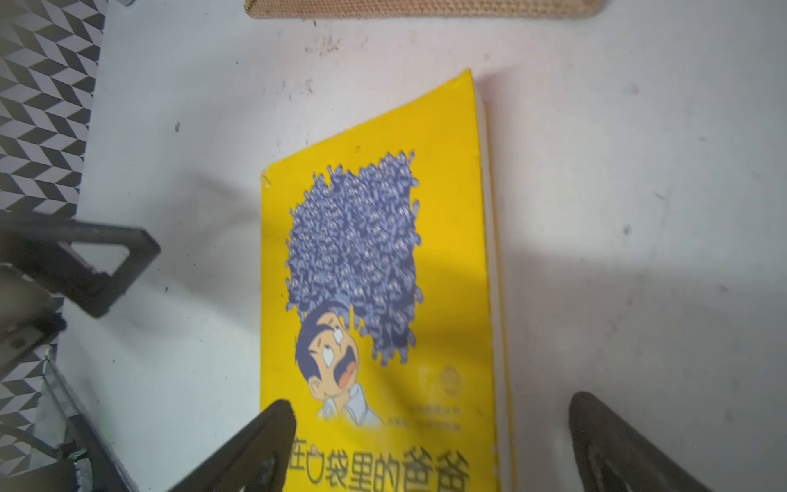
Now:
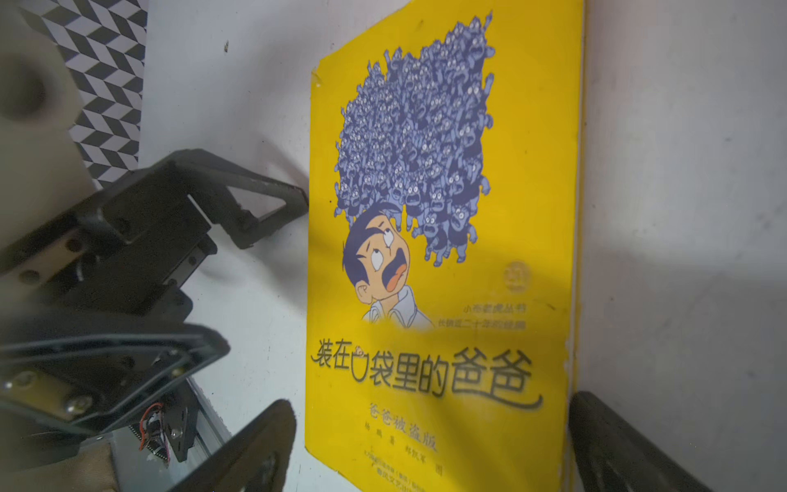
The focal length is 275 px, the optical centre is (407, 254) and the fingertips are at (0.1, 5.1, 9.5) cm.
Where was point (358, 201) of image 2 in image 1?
[308, 297]
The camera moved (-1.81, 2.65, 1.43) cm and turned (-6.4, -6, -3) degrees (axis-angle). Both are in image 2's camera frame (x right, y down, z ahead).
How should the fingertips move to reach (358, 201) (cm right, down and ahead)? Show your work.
Match in image 1: (308, 297)
Lens distortion: small, but non-square pixels can throw off triangulation
Estimated depth ≈ 13.4 cm
Right of the camera ≈ -2.4 cm
Down from the camera ≈ -2.4 cm
From the fingertips = (right, down, depth) - fingertips = (-2.4, -2.4, 13.4) - (0.1, 5.1, 9.5) = (-2.5, -7.5, 3.9) cm
Between the fingers? no
